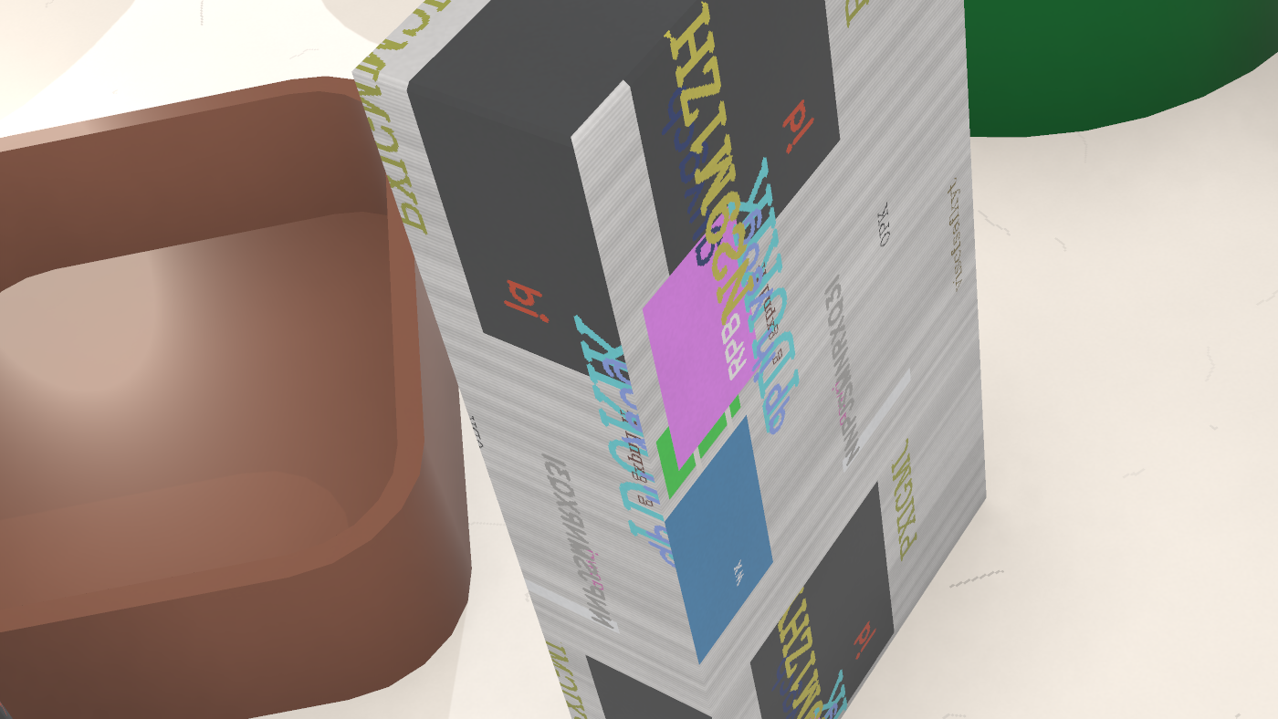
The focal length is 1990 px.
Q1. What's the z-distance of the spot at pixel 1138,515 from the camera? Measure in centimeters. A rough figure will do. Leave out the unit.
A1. 39

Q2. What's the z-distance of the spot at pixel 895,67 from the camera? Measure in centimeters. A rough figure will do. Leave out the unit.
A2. 29

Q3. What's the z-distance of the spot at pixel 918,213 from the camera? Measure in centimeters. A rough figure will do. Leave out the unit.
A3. 32

